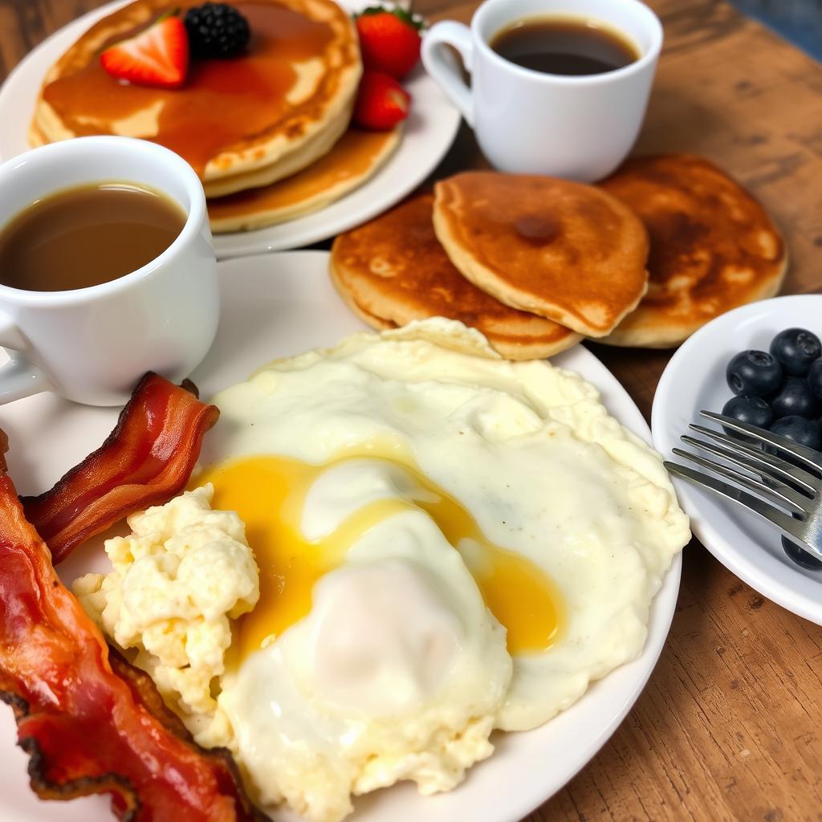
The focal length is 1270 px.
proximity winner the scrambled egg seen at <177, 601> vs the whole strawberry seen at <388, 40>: the scrambled egg
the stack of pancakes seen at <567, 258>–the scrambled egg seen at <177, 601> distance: 20cm
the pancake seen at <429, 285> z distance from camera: 47cm
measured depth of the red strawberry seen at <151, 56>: 50cm
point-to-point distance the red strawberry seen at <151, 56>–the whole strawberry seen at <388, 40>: 10cm
